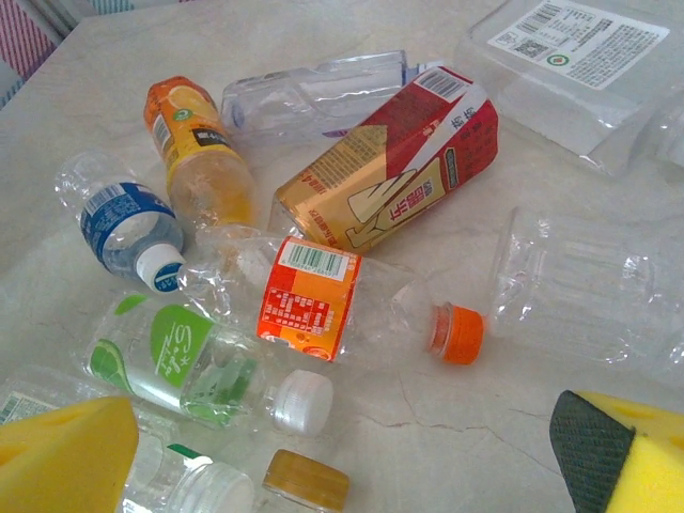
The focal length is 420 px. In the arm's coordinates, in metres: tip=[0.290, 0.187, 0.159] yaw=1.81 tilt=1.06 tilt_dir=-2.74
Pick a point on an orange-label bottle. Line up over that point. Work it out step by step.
Orange-label bottle: at (315, 299)
Spot straight below the gripper: (423, 480)
Offset right in the image ≈ -0.035 m
Offset up in the image ≈ 0.072 m
Image right, in the arm's axes = (cos(yaw), sin(yaw)) = (cos(1.81), sin(1.81)) = (-0.237, 0.972)
Image up, in the arm's axes = (-sin(yaw), cos(yaw)) = (-0.972, -0.237)
Move = offset right * image right + offset up * image up = -0.035 * (-0.237, 0.972) + 0.072 * (-0.972, -0.237) = (-0.062, -0.051) m
New position = tip + move = (0.290, 0.187) + (-0.062, -0.051) = (0.228, 0.136) m
Distance to move = sqrt((-0.062)^2 + (-0.051)^2) = 0.080 m
Lined up before moving (within 0.02 m)? 0.080 >= 0.02, so no
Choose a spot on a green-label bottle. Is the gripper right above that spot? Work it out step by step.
Green-label bottle: at (171, 358)
Spot straight below the gripper: (423, 480)
Offset right in the image ≈ -0.120 m
Offset up in the image ≈ 0.056 m
Image right, in the arm's axes = (cos(yaw), sin(yaw)) = (cos(1.81), sin(1.81)) = (-0.237, 0.972)
Image up, in the arm's axes = (-sin(yaw), cos(yaw)) = (-0.972, -0.237)
Move = offset right * image right + offset up * image up = -0.120 * (-0.237, 0.972) + 0.056 * (-0.972, -0.237) = (-0.026, -0.130) m
New position = tip + move = (0.290, 0.187) + (-0.026, -0.130) = (0.264, 0.057) m
Distance to move = sqrt((-0.026)^2 + (-0.130)^2) = 0.133 m
Lined up (within 0.02 m)? 0.133 >= 0.02, so no
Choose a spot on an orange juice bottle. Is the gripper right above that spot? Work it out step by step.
Orange juice bottle: at (198, 144)
Spot straight below the gripper: (423, 480)
Offset right in the image ≈ -0.133 m
Offset up in the image ≈ 0.219 m
Image right, in the arm's axes = (cos(yaw), sin(yaw)) = (cos(1.81), sin(1.81)) = (-0.237, 0.972)
Image up, in the arm's axes = (-sin(yaw), cos(yaw)) = (-0.972, -0.237)
Move = offset right * image right + offset up * image up = -0.133 * (-0.237, 0.972) + 0.219 * (-0.972, -0.237) = (-0.181, -0.181) m
New position = tip + move = (0.290, 0.187) + (-0.181, -0.181) = (0.109, 0.006) m
Distance to move = sqrt((-0.181)^2 + (-0.181)^2) = 0.256 m
Lined up (within 0.02 m)? 0.256 >= 0.02, so no
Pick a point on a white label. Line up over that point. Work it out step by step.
White label: at (566, 53)
Spot straight below the gripper: (423, 480)
Offset right in the image ≈ 0.122 m
Offset up in the image ≈ 0.226 m
Image right, in the arm's axes = (cos(yaw), sin(yaw)) = (cos(1.81), sin(1.81)) = (-0.237, 0.972)
Image up, in the arm's axes = (-sin(yaw), cos(yaw)) = (-0.972, -0.237)
Move = offset right * image right + offset up * image up = 0.122 * (-0.237, 0.972) + 0.226 * (-0.972, -0.237) = (-0.249, 0.065) m
New position = tip + move = (0.290, 0.187) + (-0.249, 0.065) = (0.041, 0.252) m
Distance to move = sqrt((-0.249)^2 + 0.065^2) = 0.257 m
Lined up before moving (within 0.02 m)? 0.257 >= 0.02, so no
